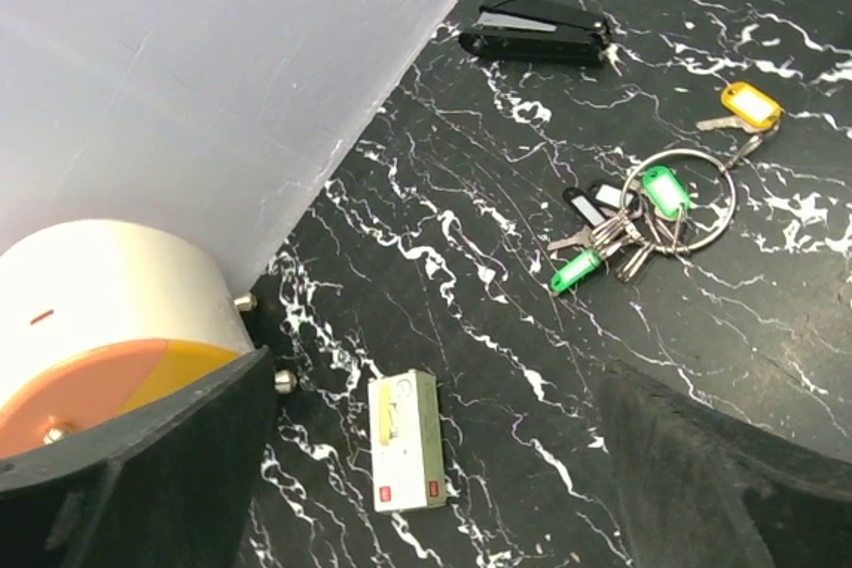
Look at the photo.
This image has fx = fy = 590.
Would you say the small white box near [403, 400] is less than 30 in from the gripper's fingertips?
Yes
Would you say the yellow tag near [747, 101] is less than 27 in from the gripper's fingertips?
Yes
